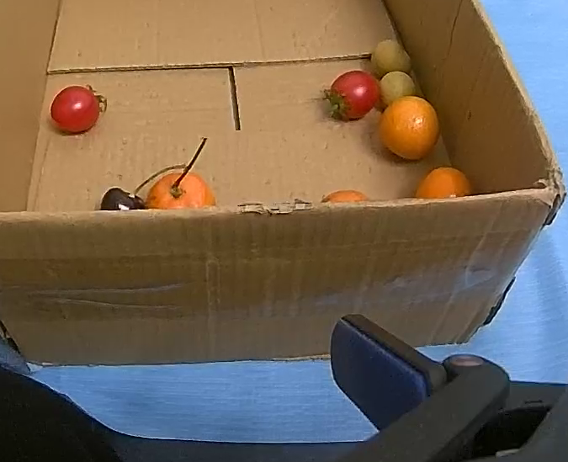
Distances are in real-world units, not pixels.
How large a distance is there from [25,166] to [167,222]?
167 mm

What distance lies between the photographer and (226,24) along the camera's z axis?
18.40 inches

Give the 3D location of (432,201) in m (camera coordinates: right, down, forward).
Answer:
(0.062, -0.011, 0.254)

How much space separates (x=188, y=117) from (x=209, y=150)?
0.034 meters

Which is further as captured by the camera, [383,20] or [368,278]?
[383,20]

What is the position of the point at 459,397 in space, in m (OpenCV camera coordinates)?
(0.025, 0.023, 0.084)

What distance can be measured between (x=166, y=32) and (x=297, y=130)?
13.9 centimetres

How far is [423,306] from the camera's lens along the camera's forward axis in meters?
0.324

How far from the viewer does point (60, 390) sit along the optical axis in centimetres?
33.3

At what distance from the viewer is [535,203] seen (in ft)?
0.863

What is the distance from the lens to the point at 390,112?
1.251ft

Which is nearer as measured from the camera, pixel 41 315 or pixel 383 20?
pixel 41 315

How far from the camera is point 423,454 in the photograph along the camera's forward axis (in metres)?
0.072

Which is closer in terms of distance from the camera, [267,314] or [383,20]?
[267,314]

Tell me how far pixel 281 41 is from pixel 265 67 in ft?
0.105

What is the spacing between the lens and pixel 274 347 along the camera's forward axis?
0.342 metres

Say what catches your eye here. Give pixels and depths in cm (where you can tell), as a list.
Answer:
- red tomato (75, 109): 38.2 cm
- orange (180, 192)
- open cardboard box (233, 272): 27.7 cm
- dark cherry (121, 200)

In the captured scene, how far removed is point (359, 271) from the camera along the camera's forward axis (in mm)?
287
